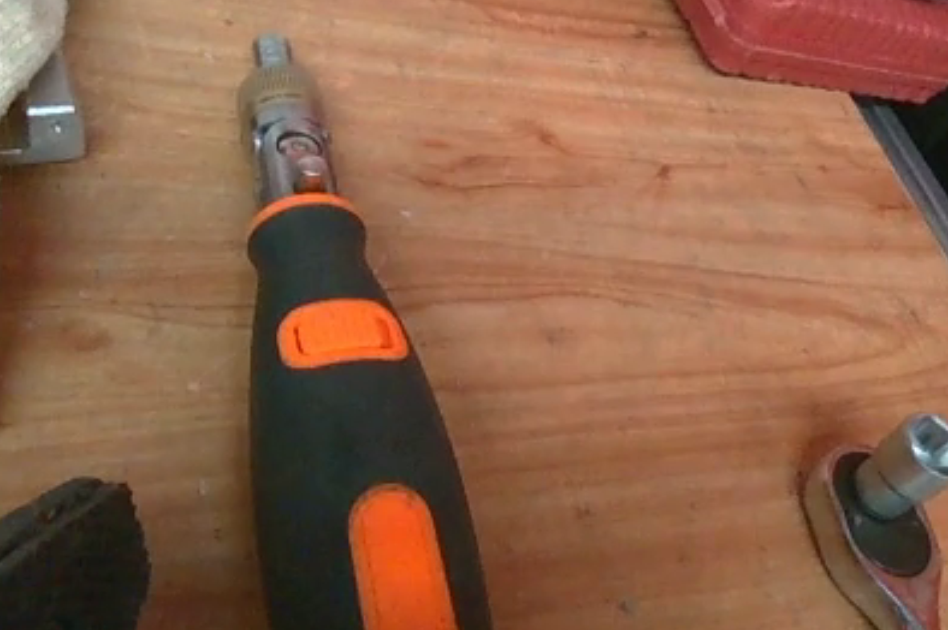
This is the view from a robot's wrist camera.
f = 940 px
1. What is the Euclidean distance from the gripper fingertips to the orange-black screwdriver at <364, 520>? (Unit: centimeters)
7 cm
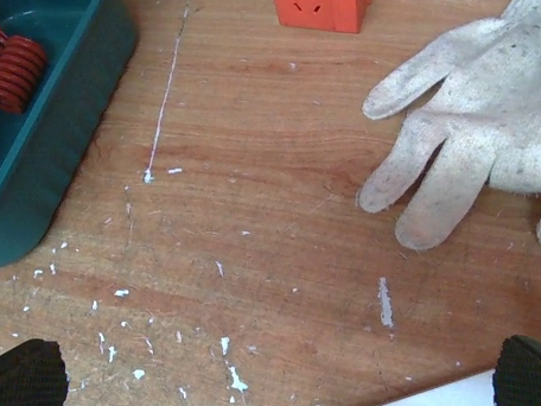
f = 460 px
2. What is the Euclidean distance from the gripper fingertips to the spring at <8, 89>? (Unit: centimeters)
33 cm
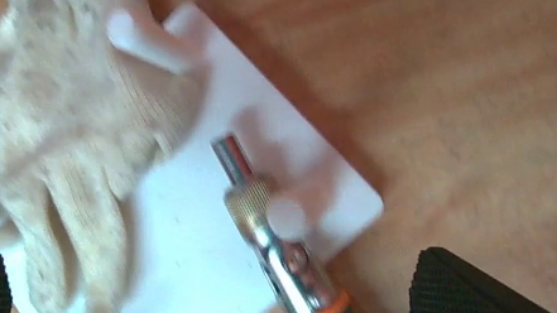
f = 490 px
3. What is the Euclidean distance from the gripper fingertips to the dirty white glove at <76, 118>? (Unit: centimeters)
13 cm
